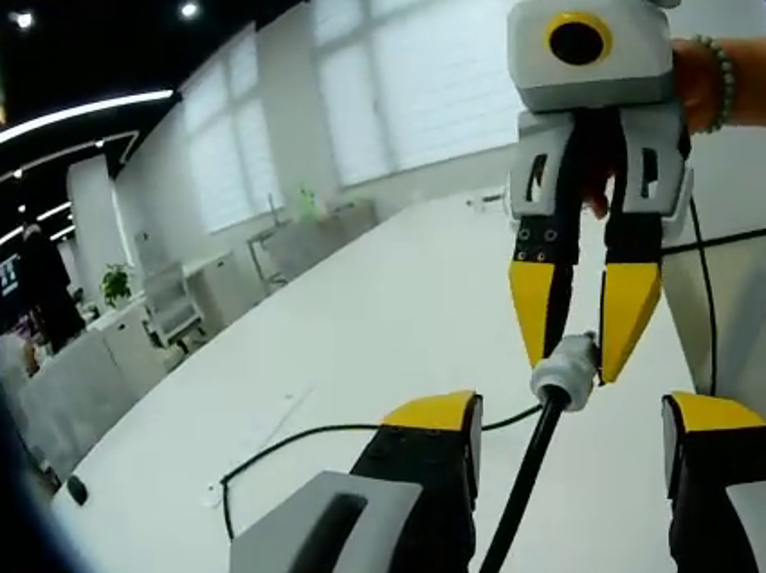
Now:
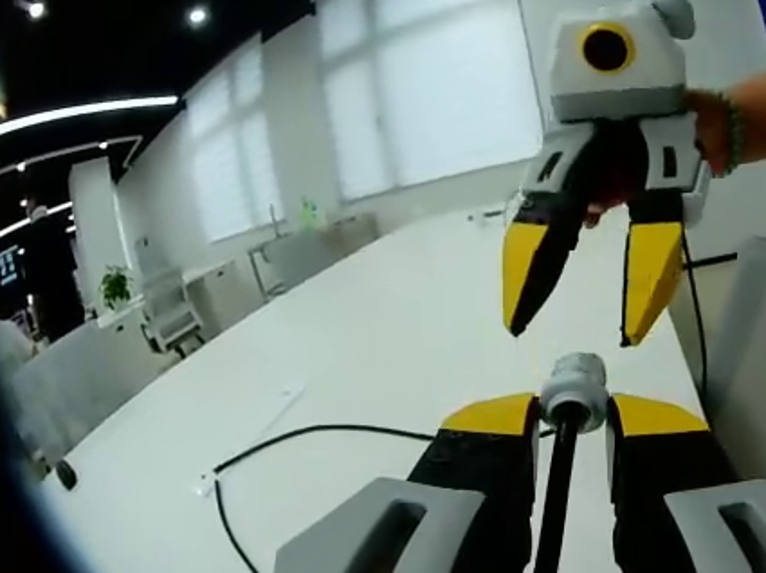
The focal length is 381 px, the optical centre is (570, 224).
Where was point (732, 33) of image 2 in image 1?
[733, 13]
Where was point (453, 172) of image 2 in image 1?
[451, 155]
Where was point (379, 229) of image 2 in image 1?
[378, 215]
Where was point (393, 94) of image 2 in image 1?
[390, 78]
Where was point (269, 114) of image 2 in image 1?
[265, 102]
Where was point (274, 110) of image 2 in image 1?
[270, 99]
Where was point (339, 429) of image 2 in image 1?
[342, 434]
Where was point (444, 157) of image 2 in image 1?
[442, 140]
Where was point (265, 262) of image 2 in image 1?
[265, 251]
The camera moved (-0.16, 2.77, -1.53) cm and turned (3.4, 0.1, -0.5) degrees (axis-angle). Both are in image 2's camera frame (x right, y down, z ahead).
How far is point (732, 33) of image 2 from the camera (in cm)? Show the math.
In image 1: (733, 13)
Lens distortion: too large to triangulate
Depth by eye ≈ 217.0 cm
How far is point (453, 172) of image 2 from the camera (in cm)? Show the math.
In image 1: (451, 155)
Lens distortion: small
Without the rotation = (451, 155) rotated by (-3.4, -0.1, 0.5) degrees = (452, 177)
Parallax in y = 177 − 172 = 5 px, too small to triangulate
Depth by eye ≈ 254.3 cm
